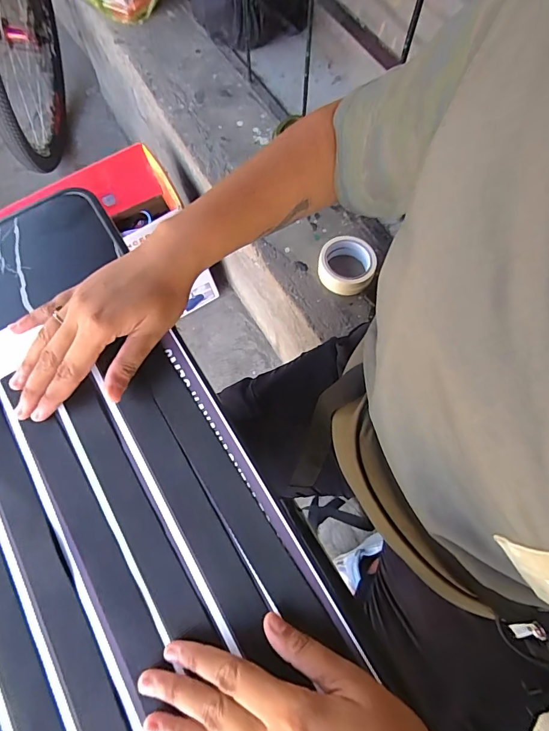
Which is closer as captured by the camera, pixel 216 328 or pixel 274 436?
pixel 274 436

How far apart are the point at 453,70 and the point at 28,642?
0.427 m

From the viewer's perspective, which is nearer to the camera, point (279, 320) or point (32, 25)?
point (279, 320)

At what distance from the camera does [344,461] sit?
0.425 m

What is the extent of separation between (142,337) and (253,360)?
0.757 m

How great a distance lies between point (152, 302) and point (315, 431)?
0.873 ft

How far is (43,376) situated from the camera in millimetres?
308

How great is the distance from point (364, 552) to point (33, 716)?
0.680 metres

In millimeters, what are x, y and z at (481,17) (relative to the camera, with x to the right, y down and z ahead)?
(103, -173, 204)

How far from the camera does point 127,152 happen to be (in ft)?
2.893

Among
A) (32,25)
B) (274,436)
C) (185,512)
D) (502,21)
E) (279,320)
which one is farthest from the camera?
(32,25)

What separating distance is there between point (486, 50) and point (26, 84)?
4.714 ft

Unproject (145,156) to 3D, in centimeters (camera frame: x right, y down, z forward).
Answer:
(-27.9, -45.3, 89.3)

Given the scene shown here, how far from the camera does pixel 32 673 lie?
260 mm

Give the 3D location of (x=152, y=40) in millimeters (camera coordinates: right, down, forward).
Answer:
(-274, -728, 923)

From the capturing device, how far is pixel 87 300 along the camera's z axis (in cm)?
30.6

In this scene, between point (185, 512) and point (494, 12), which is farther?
point (185, 512)

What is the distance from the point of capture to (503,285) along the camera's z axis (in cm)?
20.5

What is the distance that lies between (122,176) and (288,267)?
18.35 inches

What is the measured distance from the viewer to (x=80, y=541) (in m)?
0.285

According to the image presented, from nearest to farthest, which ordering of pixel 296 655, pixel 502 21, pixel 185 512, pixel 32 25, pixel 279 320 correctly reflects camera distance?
pixel 502 21, pixel 296 655, pixel 185 512, pixel 279 320, pixel 32 25

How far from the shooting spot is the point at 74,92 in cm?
134.4

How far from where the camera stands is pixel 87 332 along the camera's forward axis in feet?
0.979
